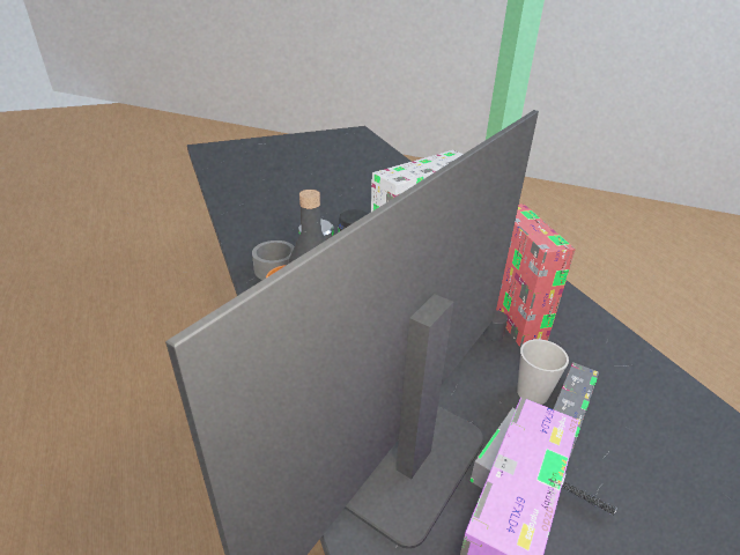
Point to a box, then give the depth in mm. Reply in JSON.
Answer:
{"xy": [533, 278], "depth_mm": 837}

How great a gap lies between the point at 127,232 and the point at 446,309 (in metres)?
2.37

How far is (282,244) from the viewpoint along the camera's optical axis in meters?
1.11

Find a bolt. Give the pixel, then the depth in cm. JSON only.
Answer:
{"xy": [589, 497], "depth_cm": 64.7}

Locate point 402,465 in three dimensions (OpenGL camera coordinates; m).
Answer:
(0.045, -0.254, -0.667)

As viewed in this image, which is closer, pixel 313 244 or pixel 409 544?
pixel 409 544

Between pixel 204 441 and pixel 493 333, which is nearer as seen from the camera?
pixel 204 441

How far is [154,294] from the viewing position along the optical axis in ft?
6.83

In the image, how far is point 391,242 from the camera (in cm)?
43.6

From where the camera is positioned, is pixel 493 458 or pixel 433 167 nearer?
pixel 493 458

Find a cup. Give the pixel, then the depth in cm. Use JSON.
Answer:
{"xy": [537, 378], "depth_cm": 75.8}

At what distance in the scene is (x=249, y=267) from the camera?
110.9 centimetres

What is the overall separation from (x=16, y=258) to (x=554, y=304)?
242.3 cm

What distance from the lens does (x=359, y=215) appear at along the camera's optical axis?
41.09 inches

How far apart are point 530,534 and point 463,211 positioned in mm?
326

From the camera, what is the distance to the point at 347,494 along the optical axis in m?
0.56

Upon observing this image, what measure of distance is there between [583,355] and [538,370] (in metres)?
0.20

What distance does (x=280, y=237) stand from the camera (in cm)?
122.3

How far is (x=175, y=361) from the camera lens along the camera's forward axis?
0.902 feet

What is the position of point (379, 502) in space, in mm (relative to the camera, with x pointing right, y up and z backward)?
(13, -293, -642)
